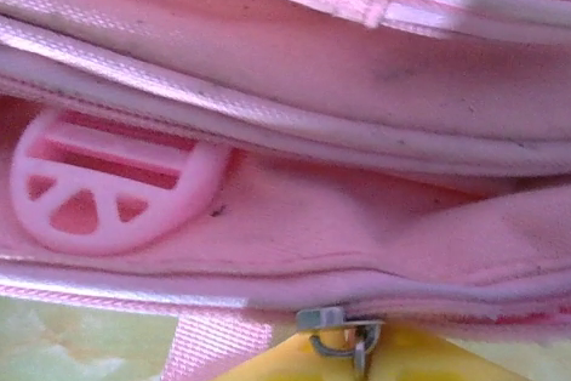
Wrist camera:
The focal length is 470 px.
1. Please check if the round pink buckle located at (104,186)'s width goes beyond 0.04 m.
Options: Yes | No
No
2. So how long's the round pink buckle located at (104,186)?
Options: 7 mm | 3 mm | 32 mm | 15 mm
32 mm
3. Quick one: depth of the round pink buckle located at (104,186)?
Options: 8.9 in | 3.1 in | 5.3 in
3.1 in
